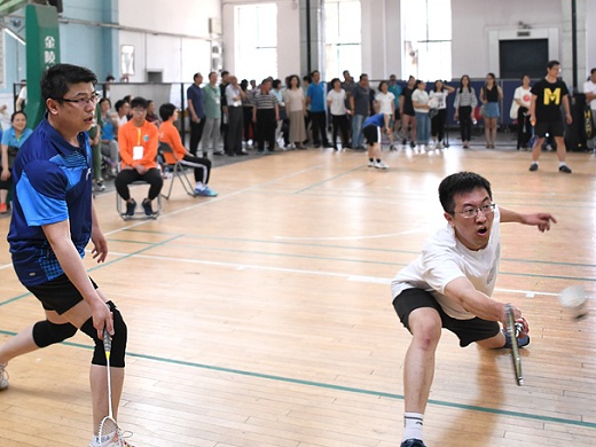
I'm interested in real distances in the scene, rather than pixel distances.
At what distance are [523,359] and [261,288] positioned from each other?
232 centimetres

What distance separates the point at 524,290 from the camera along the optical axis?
5.89 metres

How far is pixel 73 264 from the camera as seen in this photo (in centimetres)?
292

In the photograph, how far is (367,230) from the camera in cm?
836

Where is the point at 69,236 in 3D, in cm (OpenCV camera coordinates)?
(-88, 5, 300)

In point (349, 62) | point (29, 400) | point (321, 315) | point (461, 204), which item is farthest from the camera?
point (349, 62)

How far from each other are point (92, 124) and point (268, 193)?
26.8ft

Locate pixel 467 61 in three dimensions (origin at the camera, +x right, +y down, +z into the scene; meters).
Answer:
(5.46, -5.24, 25.20)

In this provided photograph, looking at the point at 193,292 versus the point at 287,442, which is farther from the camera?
the point at 193,292

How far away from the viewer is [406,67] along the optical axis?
85.6ft

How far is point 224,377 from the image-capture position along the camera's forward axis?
13.9 feet

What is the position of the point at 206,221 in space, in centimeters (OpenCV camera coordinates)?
(-106, -2, 905)

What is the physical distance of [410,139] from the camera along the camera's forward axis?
63.5ft

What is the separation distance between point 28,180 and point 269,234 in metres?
5.33

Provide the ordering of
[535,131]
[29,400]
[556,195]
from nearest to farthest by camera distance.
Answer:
[29,400] → [556,195] → [535,131]

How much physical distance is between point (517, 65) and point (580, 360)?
21.7 metres

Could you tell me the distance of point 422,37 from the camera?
2595cm

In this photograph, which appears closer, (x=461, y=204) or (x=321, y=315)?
(x=461, y=204)

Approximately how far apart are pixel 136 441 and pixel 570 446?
1877mm

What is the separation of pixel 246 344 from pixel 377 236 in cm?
352

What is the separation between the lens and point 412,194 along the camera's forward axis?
1096cm

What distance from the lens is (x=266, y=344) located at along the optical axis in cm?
476

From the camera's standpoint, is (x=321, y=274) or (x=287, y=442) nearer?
(x=287, y=442)
